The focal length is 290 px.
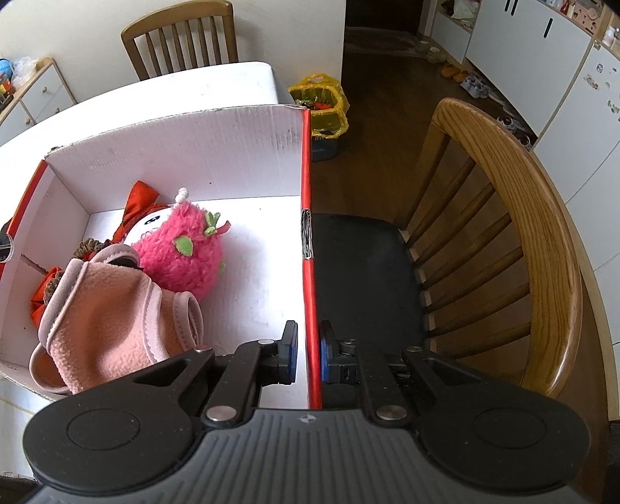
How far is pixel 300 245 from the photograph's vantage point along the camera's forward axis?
0.261 meters

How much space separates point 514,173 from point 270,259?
33.2 centimetres

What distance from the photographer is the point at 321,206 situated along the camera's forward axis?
1.145 m

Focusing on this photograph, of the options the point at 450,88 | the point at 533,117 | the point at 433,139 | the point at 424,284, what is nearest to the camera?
the point at 433,139

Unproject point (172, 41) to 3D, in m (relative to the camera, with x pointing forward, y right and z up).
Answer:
(0.801, -0.528, 0.844)

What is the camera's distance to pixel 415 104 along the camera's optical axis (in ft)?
4.956

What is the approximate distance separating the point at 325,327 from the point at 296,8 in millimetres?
1206

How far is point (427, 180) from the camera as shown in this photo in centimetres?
51.2

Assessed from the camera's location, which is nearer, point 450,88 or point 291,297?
point 291,297

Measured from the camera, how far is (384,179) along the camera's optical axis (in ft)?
3.988

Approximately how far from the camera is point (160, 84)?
0.414 meters

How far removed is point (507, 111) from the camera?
147.5 cm

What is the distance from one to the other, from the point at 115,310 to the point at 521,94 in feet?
6.801

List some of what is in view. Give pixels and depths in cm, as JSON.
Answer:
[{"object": "pink plush toy", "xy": [182, 248], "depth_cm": 17.7}, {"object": "yellow bag", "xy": [322, 105], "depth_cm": 113.4}, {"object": "red ribbon", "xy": [136, 206], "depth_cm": 24.3}, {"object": "pink fleece garment", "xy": [112, 326], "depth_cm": 11.3}]

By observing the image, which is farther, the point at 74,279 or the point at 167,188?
the point at 167,188

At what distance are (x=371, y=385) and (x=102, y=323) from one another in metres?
0.120

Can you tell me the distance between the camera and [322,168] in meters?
1.236

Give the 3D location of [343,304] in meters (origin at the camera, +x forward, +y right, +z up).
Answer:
(0.575, 0.069, -0.090)
